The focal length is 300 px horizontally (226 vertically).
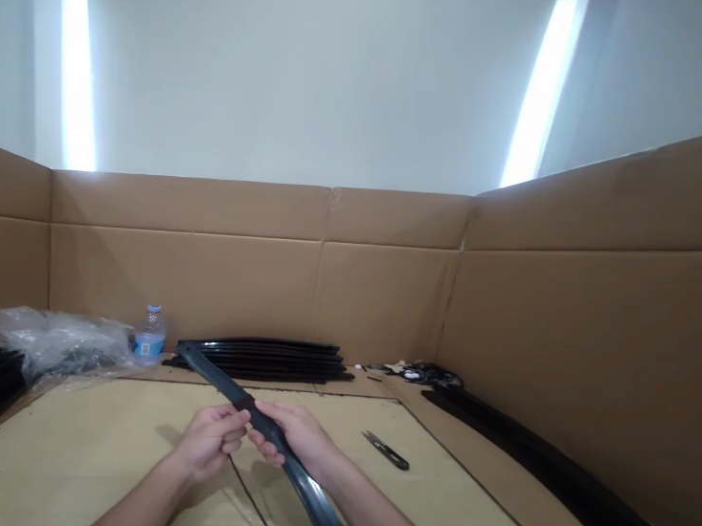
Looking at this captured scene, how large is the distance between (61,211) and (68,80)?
1.837ft

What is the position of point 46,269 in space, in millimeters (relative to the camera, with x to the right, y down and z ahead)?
(-792, 12, 600)

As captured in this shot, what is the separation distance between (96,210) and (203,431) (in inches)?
28.28

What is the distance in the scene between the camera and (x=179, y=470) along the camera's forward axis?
0.900 ft

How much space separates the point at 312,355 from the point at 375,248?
406 mm

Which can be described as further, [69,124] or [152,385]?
[69,124]

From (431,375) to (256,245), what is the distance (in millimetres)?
638

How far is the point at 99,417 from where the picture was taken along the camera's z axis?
38.4 centimetres

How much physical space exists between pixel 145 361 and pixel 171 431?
270mm

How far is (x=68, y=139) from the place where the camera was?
72.6 cm

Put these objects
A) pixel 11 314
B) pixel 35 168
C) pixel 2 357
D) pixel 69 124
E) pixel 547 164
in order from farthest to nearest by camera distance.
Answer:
pixel 547 164
pixel 69 124
pixel 35 168
pixel 11 314
pixel 2 357

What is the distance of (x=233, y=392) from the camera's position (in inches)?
14.01

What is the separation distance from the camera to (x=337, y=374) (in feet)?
2.55

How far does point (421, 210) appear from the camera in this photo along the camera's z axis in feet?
2.95

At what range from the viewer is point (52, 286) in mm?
607

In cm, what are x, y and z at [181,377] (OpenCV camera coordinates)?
(-37.3, 34.9, 59.2)

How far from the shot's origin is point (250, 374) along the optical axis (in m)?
0.68

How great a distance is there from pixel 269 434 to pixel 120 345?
482 millimetres

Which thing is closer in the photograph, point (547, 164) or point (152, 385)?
point (152, 385)

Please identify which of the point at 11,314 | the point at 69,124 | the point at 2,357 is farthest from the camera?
the point at 69,124

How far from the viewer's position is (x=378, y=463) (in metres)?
0.47

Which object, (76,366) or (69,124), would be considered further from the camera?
(69,124)

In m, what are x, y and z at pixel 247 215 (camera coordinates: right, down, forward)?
(-0.254, -0.166, 0.747)
